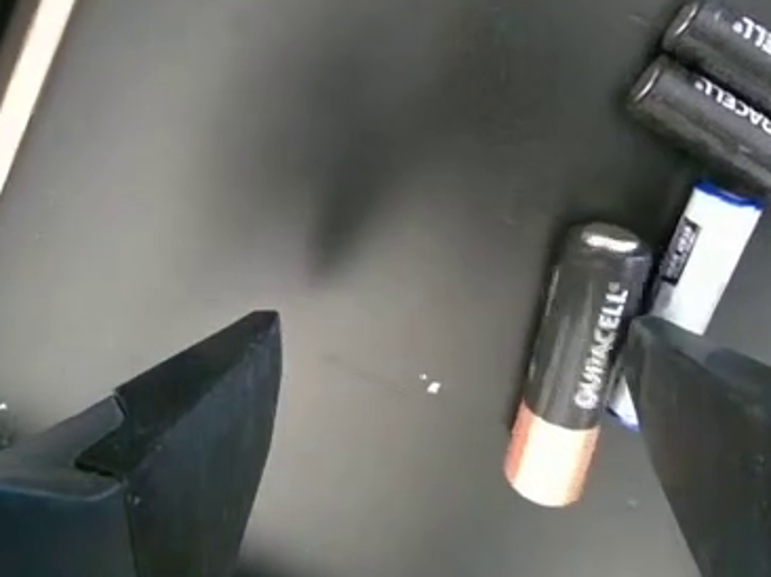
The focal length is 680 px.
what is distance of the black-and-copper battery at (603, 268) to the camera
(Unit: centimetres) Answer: 10.8 cm
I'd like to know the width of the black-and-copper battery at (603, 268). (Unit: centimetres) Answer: 1.3 cm
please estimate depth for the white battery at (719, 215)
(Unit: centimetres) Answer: 10.3 cm
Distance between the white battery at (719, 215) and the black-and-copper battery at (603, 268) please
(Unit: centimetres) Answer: 1.9 cm
